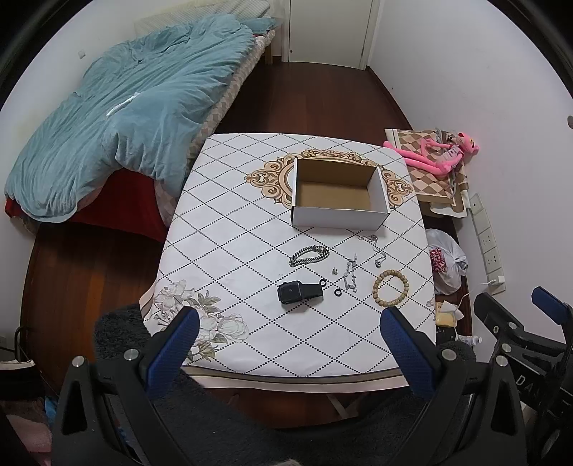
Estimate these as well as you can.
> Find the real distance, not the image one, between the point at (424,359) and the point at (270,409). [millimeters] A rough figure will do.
807
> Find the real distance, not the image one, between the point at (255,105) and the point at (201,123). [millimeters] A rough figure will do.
1032
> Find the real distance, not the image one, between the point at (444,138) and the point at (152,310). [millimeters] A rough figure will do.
1332
